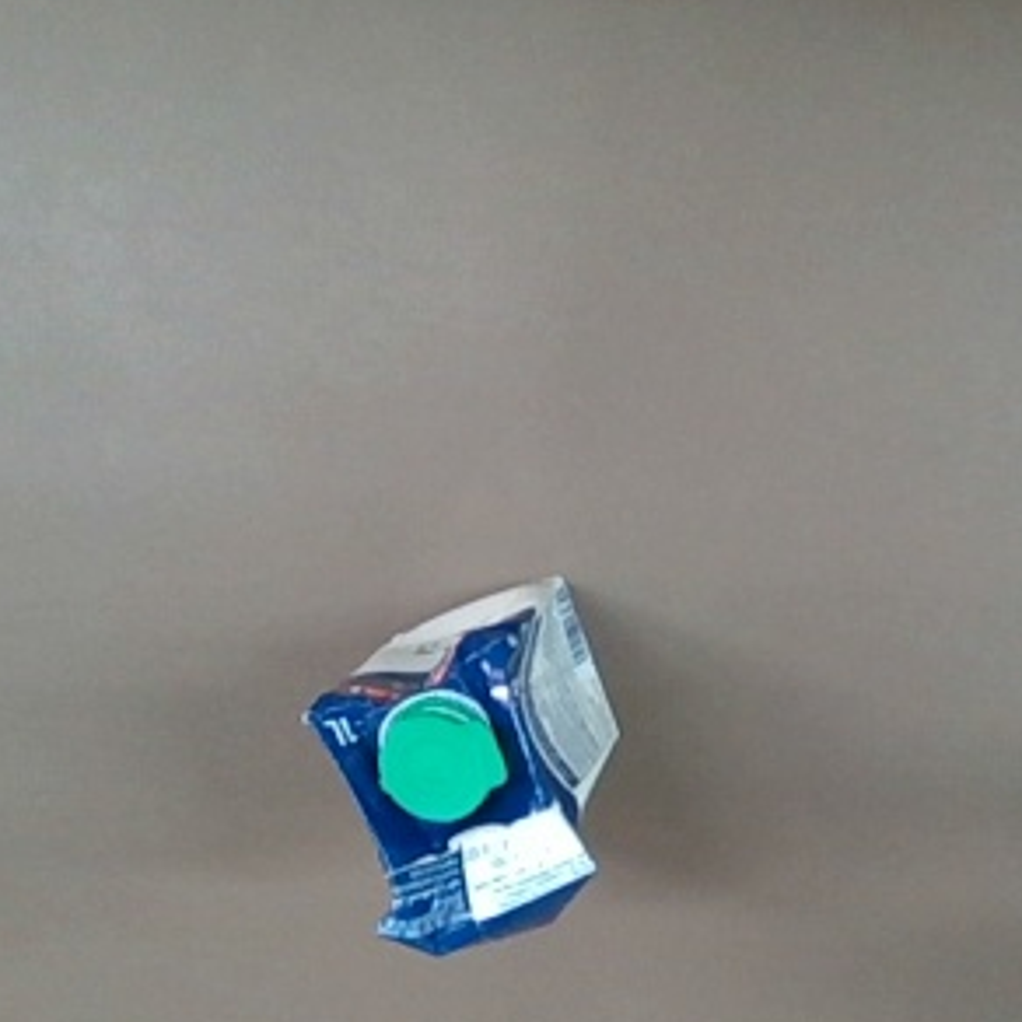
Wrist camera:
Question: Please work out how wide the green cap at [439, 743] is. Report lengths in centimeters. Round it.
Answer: 3

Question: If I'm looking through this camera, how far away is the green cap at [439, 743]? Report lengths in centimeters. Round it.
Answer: 35

